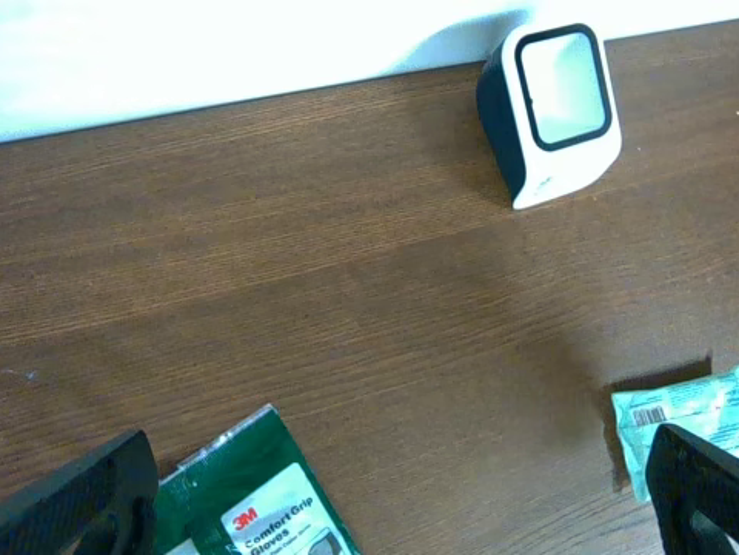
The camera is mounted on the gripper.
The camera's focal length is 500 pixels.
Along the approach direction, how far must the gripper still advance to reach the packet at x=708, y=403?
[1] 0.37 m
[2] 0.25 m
2

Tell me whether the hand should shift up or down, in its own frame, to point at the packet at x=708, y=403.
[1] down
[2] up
1

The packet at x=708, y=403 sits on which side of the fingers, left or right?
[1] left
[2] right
2

